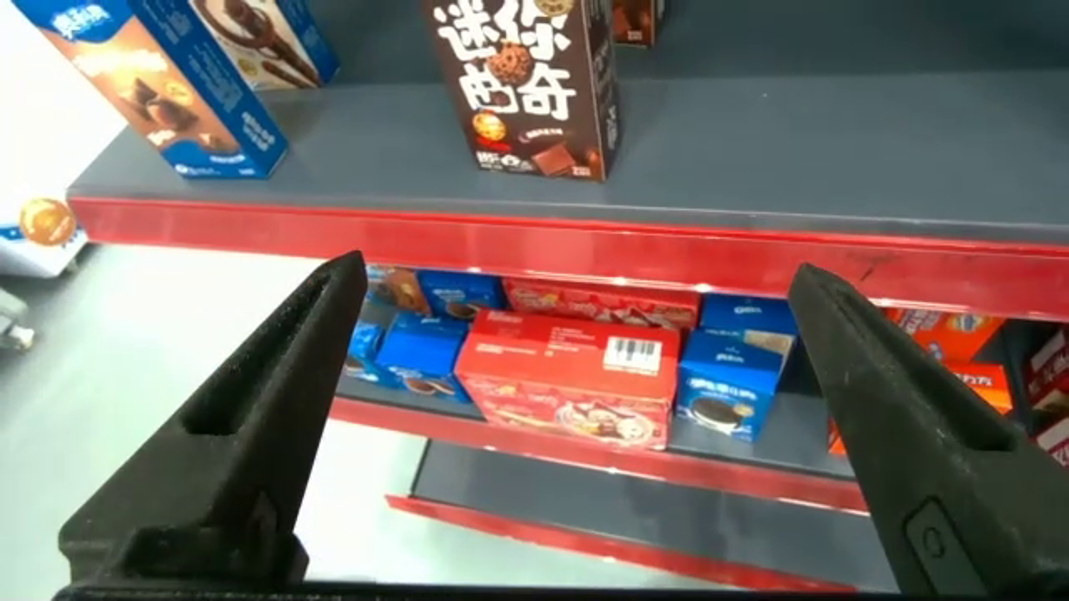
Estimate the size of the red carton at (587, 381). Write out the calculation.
Real size ≈ 23.9 cm
Opposite edges: (456, 367), (674, 391)
Size in the image = √((674 − 456)² + (391 − 367)²) = 219 px
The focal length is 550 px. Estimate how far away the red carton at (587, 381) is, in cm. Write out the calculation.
Depth = focal length × real size ÷ size in the image = 550 × 23.9 ÷ 219 = 60.0 cm
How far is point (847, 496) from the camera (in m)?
0.624
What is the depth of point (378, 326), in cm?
75.9
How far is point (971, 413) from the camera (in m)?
0.083
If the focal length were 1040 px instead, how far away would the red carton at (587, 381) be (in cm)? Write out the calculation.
Depth = focal length × real size ÷ size in the image = 1040 × 23.9 ÷ 219 = 113.5 cm
